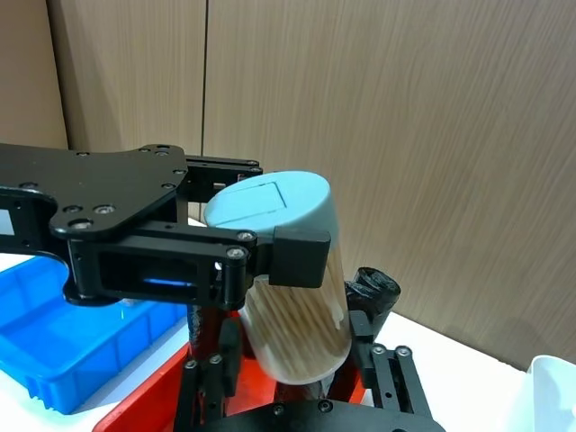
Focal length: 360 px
The camera's distance to point (79, 139) comes out to 83.2 cm.
Along the camera's viewing axis, point (487, 38) is 38.5 cm out.
Point (301, 25) and point (83, 236) differ in depth, and the closer of them is point (83, 236).
Measured from the camera, point (313, 349) is 13.6 cm away.
The straight-line distance between point (104, 408) and point (289, 155) is 40.6 cm.
Depth comparison of point (289, 155) and point (104, 408): the farther is point (289, 155).
